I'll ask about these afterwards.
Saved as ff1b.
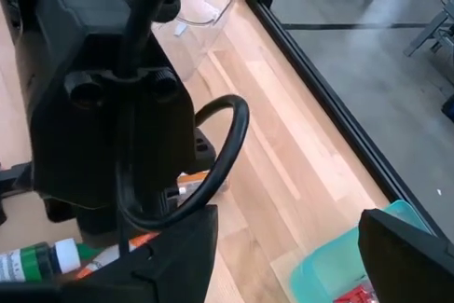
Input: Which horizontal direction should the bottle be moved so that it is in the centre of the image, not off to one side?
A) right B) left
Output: A) right
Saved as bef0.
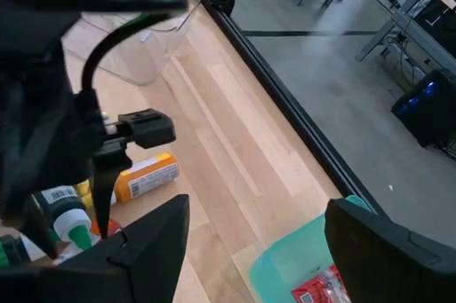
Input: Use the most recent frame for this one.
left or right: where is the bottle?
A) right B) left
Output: B) left
